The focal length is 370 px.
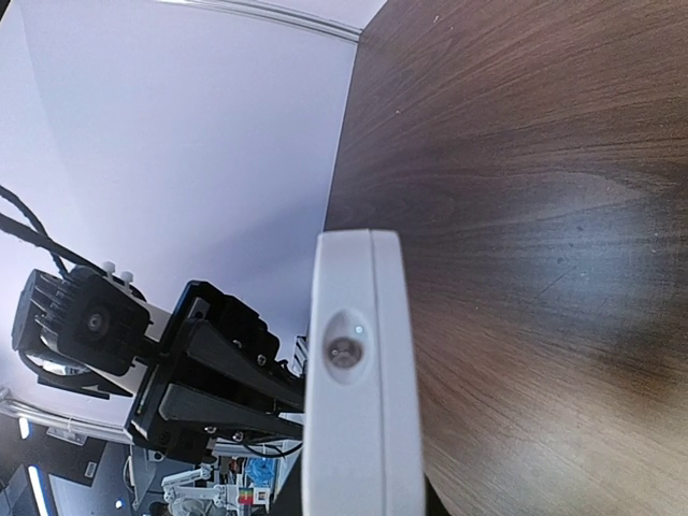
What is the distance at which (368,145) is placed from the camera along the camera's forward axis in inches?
22.16

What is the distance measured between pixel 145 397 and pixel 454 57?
409 mm

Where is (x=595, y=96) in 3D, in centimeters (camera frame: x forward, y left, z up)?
(17.9, -15.5, 10.1)

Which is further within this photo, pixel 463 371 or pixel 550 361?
pixel 463 371

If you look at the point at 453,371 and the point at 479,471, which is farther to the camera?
the point at 453,371

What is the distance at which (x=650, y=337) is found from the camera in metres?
0.13

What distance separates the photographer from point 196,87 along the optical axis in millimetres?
681

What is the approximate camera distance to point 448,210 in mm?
327

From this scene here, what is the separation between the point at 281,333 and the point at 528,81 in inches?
27.26

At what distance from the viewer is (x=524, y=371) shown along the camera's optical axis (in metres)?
0.21

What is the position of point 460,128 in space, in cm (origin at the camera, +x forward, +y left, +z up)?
(32.4, -10.7, 12.2)

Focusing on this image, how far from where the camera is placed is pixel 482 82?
0.972 ft

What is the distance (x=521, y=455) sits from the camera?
195 mm

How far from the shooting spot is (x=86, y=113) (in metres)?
0.60

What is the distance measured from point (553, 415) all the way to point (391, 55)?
1.786 feet

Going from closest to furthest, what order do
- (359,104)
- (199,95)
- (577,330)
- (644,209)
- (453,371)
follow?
1. (644,209)
2. (577,330)
3. (453,371)
4. (359,104)
5. (199,95)

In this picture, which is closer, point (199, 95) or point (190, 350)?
point (190, 350)

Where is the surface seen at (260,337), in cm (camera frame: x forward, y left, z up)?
(21.5, 5.4, -5.0)

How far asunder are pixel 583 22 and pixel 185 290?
1.041ft

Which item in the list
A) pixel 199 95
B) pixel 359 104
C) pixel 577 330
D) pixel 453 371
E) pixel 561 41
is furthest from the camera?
pixel 199 95

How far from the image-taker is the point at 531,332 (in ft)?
0.70

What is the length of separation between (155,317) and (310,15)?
792mm

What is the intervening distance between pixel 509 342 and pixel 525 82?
0.20 m
